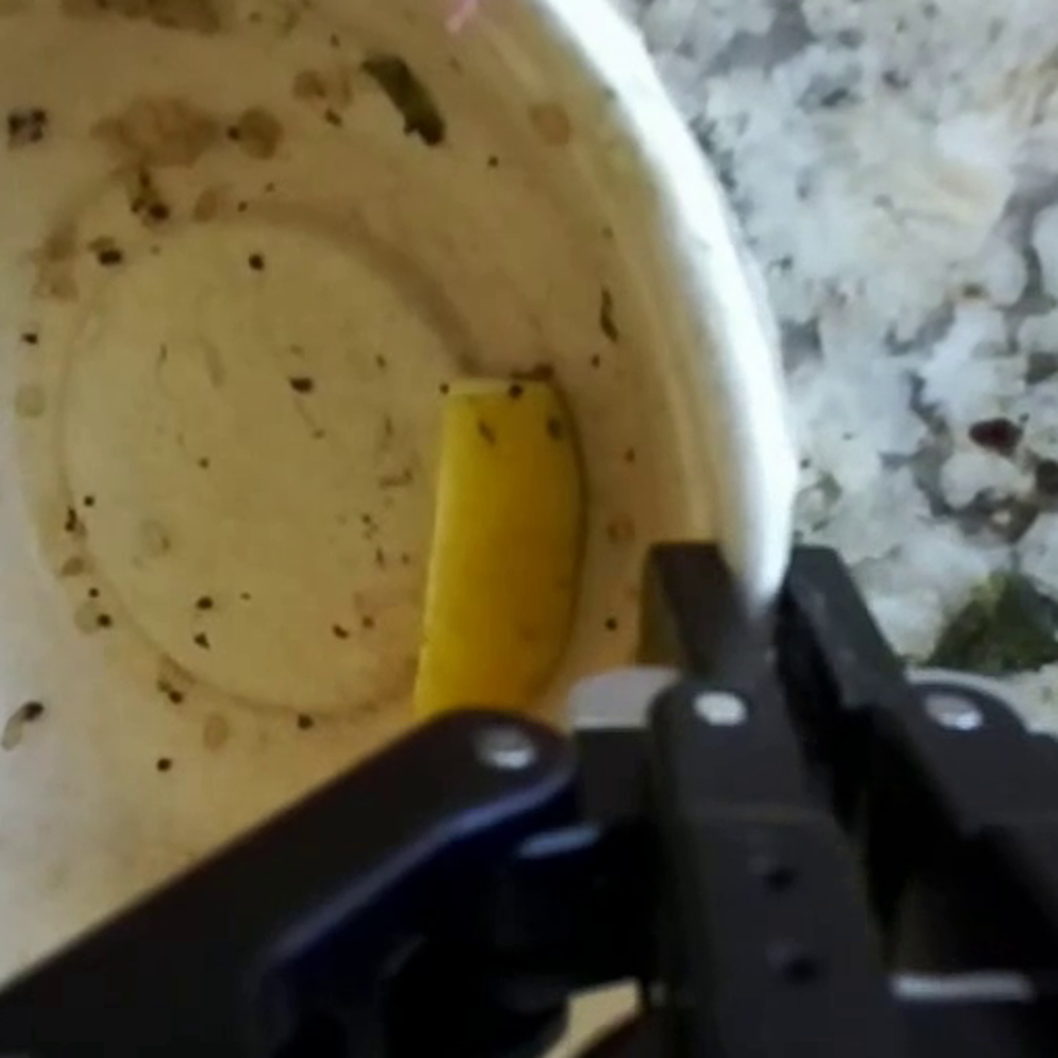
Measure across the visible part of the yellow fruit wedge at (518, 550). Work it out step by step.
Actual span ≈ 2.1 cm
Edges: (431, 542), (584, 557)
Apparent span = √((584 − 431)² + (557 − 542)²) = 154 px
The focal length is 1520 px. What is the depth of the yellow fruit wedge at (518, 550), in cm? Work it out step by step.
Depth = focal length × actual span ÷ apparent span = 1520 × 2.1 ÷ 154 = 20.7 cm
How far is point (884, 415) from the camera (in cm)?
22.0
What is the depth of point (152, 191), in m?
0.230
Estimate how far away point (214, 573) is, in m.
0.253
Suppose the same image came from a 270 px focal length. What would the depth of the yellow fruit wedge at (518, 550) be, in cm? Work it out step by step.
Depth = focal length × actual span ÷ apparent span = 270 × 2.1 ÷ 154 = 3.7 cm
